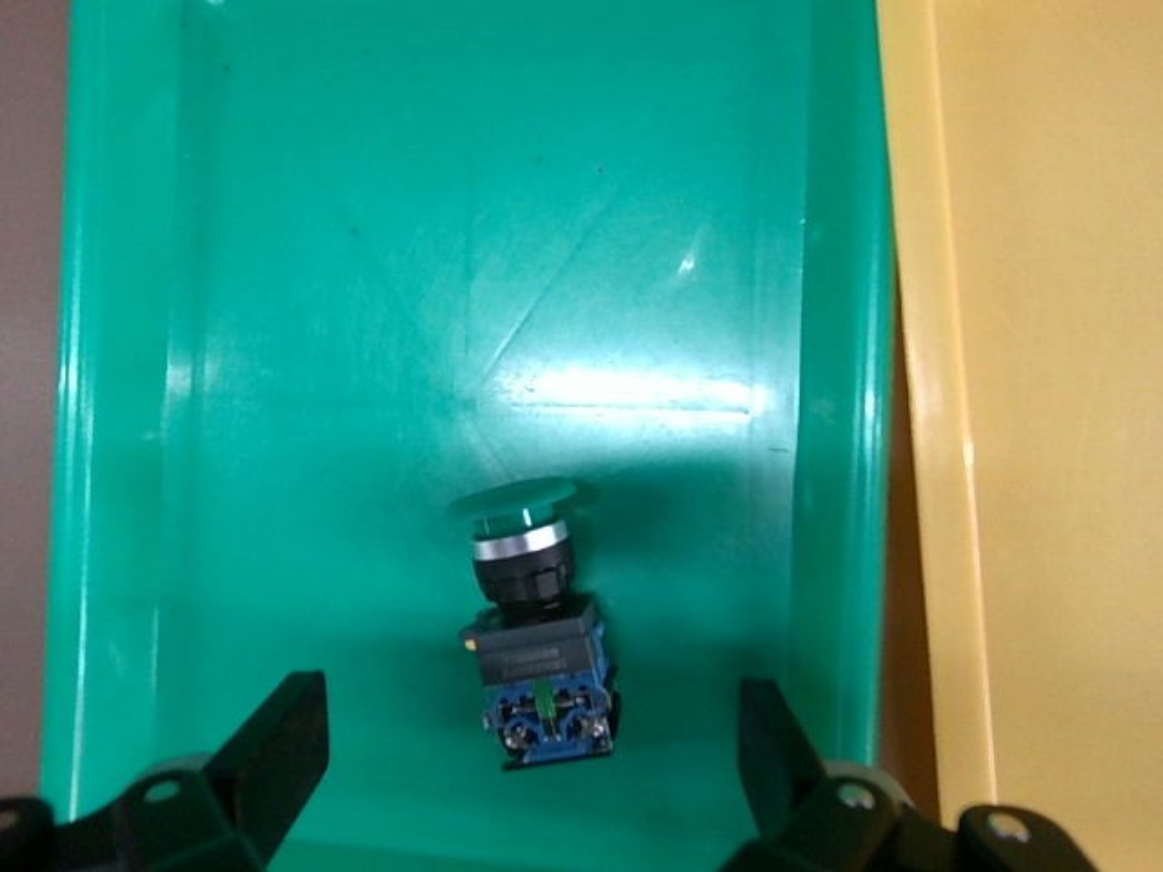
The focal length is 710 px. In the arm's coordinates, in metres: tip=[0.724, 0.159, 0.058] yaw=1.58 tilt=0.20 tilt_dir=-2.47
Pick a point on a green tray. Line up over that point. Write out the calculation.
Green tray: at (406, 255)
Going straight down, the gripper lands at: (560, 658)
Error right in the image: about -0.054 m
Error up in the image: about 0.125 m
Image right, in the arm's axes = (cos(yaw), sin(yaw)) = (cos(1.58), sin(1.58)) = (-0.009, 1.000)
Image up, in the arm's axes = (-sin(yaw), cos(yaw)) = (-1.000, -0.009)
Move = error right * image right + error up * image up = -0.054 * (-0.009, 1.000) + 0.125 * (-1.000, -0.009) = (-0.125, -0.055) m
Goal = tip + move = (0.724, 0.159) + (-0.125, -0.055) = (0.599, 0.104) m
Distance to move = sqrt((-0.125)^2 + (-0.055)^2) = 0.137 m
Lined up before moving (within 0.02 m)? 0.137 >= 0.02, so no
